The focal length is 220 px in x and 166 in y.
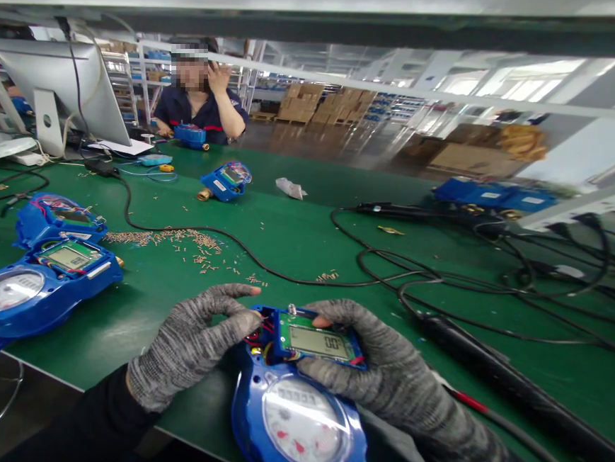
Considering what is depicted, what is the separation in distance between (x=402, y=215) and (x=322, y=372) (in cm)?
68.8

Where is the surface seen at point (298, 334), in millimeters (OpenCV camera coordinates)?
(-10, 125, 217)

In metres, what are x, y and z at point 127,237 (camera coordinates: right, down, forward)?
(-0.350, 0.018, 0.348)

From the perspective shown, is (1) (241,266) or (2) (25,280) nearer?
(2) (25,280)

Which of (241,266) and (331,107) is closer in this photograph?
(241,266)

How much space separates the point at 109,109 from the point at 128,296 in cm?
72.0

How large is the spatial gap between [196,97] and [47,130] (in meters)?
0.723

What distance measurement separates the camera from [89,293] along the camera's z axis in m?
0.192

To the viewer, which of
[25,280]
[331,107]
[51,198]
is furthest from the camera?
[331,107]

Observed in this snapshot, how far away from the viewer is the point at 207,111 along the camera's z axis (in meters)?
1.009

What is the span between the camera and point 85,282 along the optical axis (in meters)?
0.180

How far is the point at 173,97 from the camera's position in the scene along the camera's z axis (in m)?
0.967

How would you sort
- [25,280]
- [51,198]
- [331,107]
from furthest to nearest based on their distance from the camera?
[331,107] → [51,198] → [25,280]

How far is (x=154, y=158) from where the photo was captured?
665mm

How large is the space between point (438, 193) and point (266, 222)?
2.383 feet

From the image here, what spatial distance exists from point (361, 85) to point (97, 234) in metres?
0.633

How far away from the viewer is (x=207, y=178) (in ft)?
1.733

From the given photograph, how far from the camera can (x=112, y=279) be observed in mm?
220

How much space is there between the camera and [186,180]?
2.076 feet

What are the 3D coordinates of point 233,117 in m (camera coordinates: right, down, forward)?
(-0.316, -0.684, 0.951)

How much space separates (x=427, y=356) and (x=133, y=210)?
0.628m

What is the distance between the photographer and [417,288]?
1.710ft
